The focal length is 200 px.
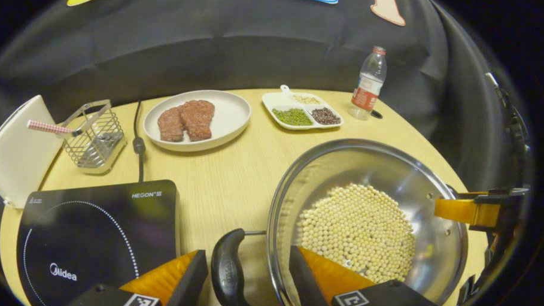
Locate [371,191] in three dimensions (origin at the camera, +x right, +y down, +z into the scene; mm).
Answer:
(153, 62, 257)

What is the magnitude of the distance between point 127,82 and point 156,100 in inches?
4.23

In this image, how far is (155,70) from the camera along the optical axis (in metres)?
0.38

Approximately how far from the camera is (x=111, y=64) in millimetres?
311

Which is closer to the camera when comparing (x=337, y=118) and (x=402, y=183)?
(x=402, y=183)

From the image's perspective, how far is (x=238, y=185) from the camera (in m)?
0.26

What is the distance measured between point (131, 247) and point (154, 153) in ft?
0.70

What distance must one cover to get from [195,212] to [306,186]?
141mm

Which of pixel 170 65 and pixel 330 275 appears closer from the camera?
pixel 330 275

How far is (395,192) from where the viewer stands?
0.815 feet

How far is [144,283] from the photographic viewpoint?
6.7 cm

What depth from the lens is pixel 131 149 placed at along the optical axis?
0.941 feet

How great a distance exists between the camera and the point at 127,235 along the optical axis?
12.2 centimetres

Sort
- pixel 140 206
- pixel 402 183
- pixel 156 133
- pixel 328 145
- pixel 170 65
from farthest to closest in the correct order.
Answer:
1. pixel 170 65
2. pixel 156 133
3. pixel 402 183
4. pixel 328 145
5. pixel 140 206

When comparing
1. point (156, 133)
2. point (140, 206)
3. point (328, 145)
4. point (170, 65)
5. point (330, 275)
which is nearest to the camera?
point (330, 275)

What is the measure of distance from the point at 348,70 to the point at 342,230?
572 millimetres

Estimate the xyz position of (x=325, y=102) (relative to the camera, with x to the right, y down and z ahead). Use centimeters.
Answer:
(14.5, -15.2, 48.3)

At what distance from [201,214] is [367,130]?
421 millimetres

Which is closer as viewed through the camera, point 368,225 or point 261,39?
point 368,225

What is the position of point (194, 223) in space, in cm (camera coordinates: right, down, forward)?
(-9.2, 9.7, 20.3)

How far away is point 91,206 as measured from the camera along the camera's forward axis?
0.432 ft

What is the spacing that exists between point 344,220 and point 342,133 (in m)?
0.24

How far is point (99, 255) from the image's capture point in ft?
0.31
